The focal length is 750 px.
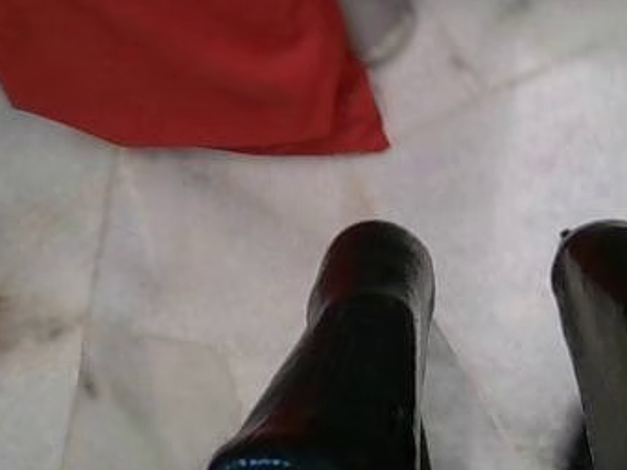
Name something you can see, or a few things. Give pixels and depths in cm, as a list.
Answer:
- floor (557, 100): 62.6 cm

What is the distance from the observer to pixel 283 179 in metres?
0.727

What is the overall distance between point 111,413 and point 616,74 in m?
0.594

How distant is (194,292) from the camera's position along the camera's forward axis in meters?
0.763

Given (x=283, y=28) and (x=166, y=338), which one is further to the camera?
(x=166, y=338)

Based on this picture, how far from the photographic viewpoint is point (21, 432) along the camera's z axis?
2.779ft

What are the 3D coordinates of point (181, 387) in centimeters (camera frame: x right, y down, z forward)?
(-12.9, 15.1, 76.4)

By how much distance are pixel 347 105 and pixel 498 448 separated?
1.047 feet

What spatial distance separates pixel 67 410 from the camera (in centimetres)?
82.3

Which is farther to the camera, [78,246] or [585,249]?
[78,246]

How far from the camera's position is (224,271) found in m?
0.750

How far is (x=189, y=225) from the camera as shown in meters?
0.771

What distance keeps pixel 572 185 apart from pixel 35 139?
23.23 inches

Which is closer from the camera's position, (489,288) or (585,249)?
(585,249)

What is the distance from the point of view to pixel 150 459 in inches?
30.52

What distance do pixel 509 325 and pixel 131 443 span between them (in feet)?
1.327

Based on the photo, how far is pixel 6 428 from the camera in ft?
2.808

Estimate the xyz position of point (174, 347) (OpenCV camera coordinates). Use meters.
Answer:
(-0.138, 0.112, 0.770)
